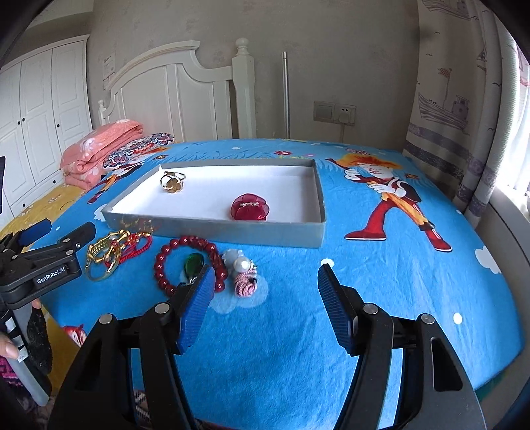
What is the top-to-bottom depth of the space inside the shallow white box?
2.8 cm
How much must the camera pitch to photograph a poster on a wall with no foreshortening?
35°
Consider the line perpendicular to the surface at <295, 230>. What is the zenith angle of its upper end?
88°
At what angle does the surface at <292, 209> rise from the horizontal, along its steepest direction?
2°
